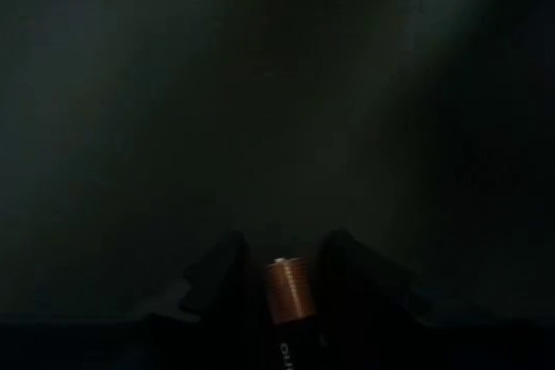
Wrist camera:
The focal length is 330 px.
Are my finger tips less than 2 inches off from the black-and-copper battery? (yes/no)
Yes.
